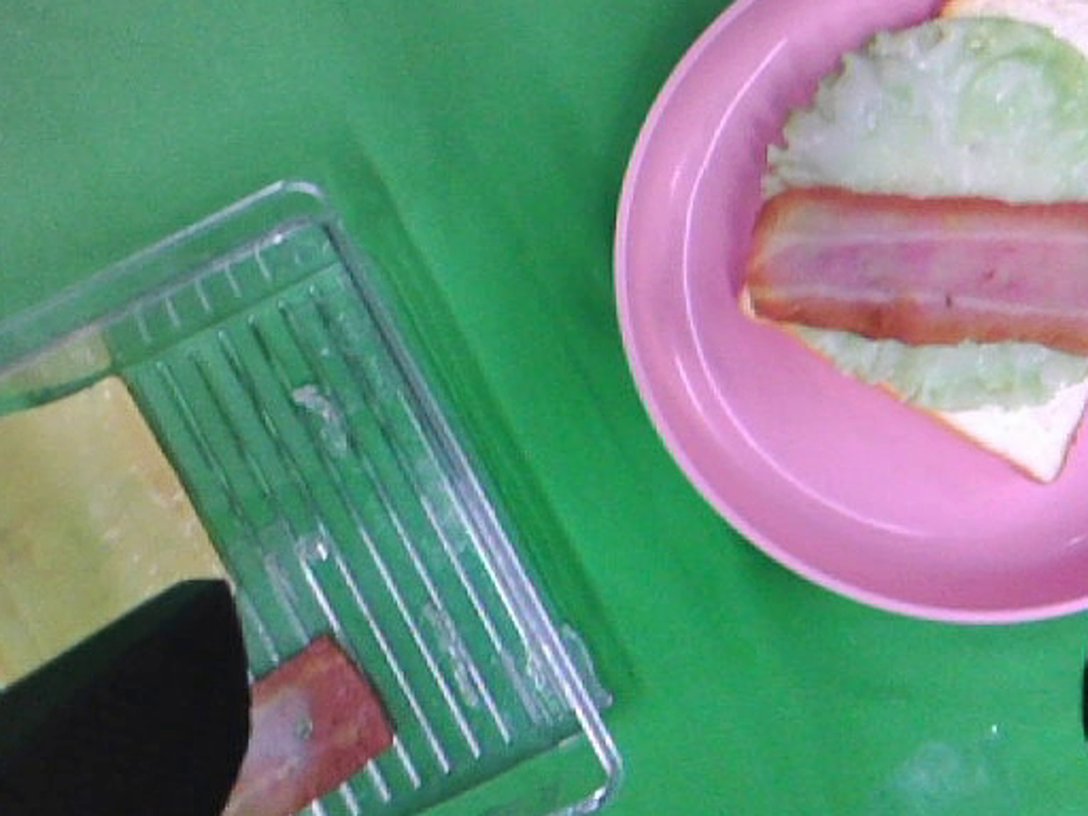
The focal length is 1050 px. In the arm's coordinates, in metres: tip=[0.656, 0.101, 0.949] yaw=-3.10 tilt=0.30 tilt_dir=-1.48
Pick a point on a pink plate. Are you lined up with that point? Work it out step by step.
Pink plate: at (870, 500)
Going straight down, the gripper lands at: (661, 438)
Gap right in the picture ≈ 0.066 m
Gap up in the picture ≈ -0.022 m
Picture right, in the arm's axes = (cos(yaw), sin(yaw)) = (cos(-3.10), sin(-3.10)) = (-0.999, -0.042)
Picture up, in the arm's axes = (-sin(yaw), cos(yaw)) = (0.042, -0.999)
Move = gap right × picture right + gap up × picture up = 0.066 × (-0.999, -0.042) + (-0.022) × (0.042, -0.999) = (-0.067, 0.019) m
New position = tip + move = (0.656, 0.101) + (-0.067, 0.019) = (0.589, 0.120) m
Distance to move = √((-0.067)² + 0.019²) = 0.070 m
Lined up (within 0.02 m)? 0.070 ≥ 0.02, so no
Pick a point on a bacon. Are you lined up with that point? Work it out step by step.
Bacon: at (1078, 277)
Going straight down, the gripper lands at: (661, 438)
Gap right in the picture ≈ 0.120 m
Gap up in the picture ≈ 0.048 m
Picture right, in the arm's axes = (cos(yaw), sin(yaw)) = (cos(-3.10), sin(-3.10)) = (-0.999, -0.042)
Picture up, in the arm's axes = (-sin(yaw), cos(yaw)) = (0.042, -0.999)
Move = gap right × picture right + gap up × picture up = 0.120 × (-0.999, -0.042) + 0.048 × (0.042, -0.999) = (-0.118, -0.053) m
New position = tip + move = (0.656, 0.101) + (-0.118, -0.053) = (0.538, 0.048) m
Distance to move = √((-0.118)² + (-0.053)²) = 0.129 m
Lined up (within 0.02 m)? 0.129 ≥ 0.02, so no
